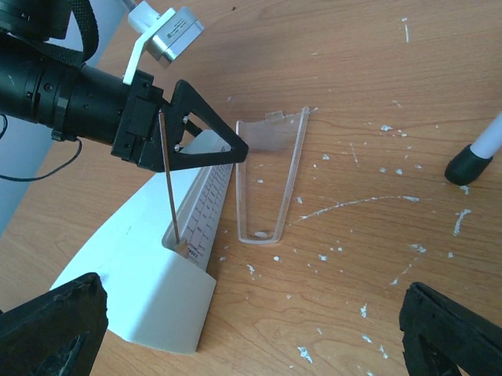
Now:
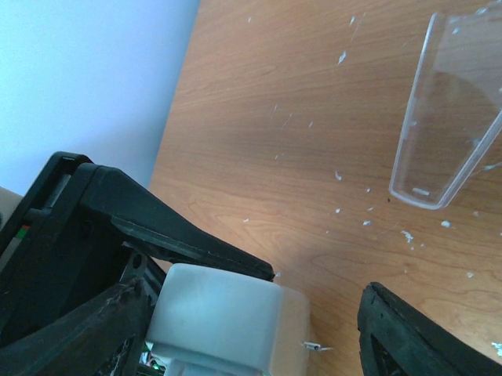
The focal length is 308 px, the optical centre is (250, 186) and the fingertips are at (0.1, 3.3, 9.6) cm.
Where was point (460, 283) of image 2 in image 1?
[282, 304]
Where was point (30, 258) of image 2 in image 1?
out of view
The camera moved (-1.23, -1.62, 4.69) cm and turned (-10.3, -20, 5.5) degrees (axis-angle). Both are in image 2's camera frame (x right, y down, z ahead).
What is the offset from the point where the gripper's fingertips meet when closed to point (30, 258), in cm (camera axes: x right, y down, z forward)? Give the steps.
In image 1: out of view, so can't triangulate
Depth by eye ≈ 10.5 cm
Right of the camera = (x − centre x) × depth / focal length = (30 − 250) × 10.5 / 308 = -7.5 cm
Down from the camera = (y − centre y) × depth / focal length = (258 − 186) × 10.5 / 308 = 2.5 cm
Offset = (right, down, depth) − fingertips = (-7.5, 2.5, 10.5) − (0.1, 3.3, 9.6) = (-7.6, -0.8, 0.9) cm
Between the fingers? no
